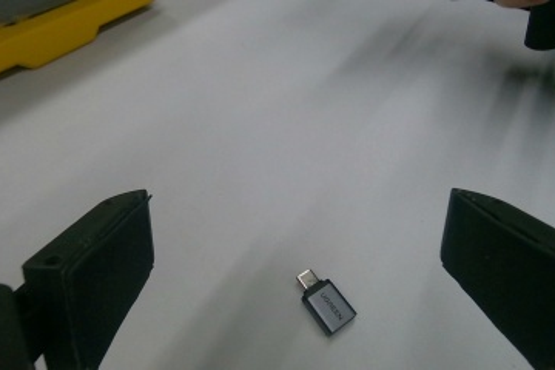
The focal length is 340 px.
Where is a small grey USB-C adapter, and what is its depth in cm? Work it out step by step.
Position in the image: (327, 301)
Opposite edges: (303, 272), (343, 325)
Span in pixels = √((343 − 303)² + (325 − 272)²) = 66 px
Actual span ≈ 2.7 cm
Depth = focal length × actual span / span in pixels = 340 × 2.7 / 66 = 13.9 cm
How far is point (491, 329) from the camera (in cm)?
14.0
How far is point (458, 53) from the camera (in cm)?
26.7
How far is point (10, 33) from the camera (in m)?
0.212
